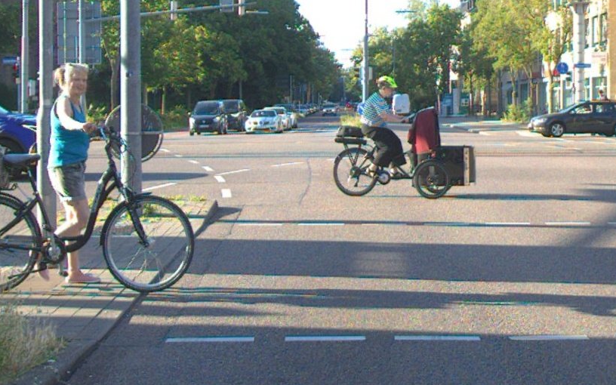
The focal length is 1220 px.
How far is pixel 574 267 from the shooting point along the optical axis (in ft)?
34.0

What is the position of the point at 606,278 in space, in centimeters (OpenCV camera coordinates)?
(240, 66, 971)

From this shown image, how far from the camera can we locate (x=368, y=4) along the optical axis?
5573 centimetres

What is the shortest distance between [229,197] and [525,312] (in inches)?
374

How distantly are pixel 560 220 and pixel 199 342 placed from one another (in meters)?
7.23

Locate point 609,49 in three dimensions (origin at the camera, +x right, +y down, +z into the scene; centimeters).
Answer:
(1906, -858, 7566)

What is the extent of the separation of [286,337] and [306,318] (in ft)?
2.03

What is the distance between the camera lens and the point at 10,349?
260 inches

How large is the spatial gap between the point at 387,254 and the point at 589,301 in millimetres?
2827

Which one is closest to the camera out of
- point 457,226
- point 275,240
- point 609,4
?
point 275,240

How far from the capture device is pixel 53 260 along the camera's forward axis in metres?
9.39

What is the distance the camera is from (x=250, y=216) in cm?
1464

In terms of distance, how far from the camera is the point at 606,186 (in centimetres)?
1825

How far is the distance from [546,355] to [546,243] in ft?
15.9

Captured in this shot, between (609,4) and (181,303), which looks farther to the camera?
(609,4)

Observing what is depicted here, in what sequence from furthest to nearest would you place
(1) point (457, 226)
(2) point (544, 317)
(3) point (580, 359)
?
(1) point (457, 226) → (2) point (544, 317) → (3) point (580, 359)

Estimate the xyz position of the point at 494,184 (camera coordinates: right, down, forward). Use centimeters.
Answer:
(288, -12, 1877)

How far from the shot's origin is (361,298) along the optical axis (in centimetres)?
900

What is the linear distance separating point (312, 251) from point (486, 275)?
208cm

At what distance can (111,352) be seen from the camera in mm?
7337

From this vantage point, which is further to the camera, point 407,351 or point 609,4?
point 609,4

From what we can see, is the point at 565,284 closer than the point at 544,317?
No

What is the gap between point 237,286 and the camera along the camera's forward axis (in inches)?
380
